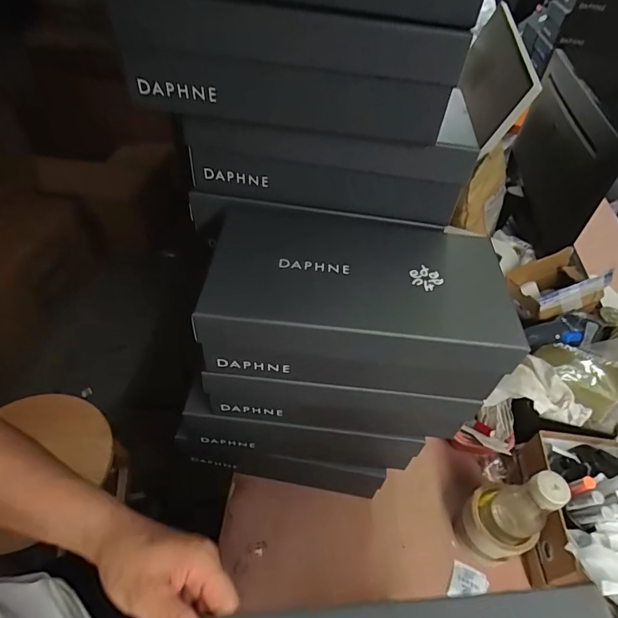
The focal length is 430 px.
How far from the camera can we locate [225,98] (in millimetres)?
470

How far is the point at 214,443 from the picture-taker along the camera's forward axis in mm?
577

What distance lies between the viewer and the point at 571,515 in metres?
0.552

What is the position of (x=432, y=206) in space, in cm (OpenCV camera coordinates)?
(13.8, -11.4, 47.3)

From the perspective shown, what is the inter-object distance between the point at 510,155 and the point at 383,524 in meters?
1.053

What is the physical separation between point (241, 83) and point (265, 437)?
1.346ft

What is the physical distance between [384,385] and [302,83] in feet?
1.036

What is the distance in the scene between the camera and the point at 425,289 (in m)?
0.423

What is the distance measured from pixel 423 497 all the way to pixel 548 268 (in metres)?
0.515

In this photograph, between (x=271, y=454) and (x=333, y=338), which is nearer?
(x=333, y=338)

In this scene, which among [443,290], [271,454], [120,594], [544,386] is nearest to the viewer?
[120,594]

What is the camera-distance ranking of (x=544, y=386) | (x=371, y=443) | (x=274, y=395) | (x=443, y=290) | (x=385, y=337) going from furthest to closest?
(x=544, y=386) > (x=371, y=443) > (x=274, y=395) > (x=443, y=290) > (x=385, y=337)

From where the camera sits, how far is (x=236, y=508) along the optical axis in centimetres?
62.7

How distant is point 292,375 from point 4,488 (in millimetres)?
253

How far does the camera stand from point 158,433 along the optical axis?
62.40 inches

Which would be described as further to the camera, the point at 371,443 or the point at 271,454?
the point at 271,454

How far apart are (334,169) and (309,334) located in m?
0.187

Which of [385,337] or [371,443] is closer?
[385,337]

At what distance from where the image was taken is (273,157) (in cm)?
45.0

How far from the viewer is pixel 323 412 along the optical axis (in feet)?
1.623

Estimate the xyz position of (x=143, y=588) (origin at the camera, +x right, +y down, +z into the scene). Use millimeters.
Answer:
(-113, 190, 290)

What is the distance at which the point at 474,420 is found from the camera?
713mm

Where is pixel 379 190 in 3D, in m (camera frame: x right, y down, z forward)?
(0.077, -0.129, 0.465)
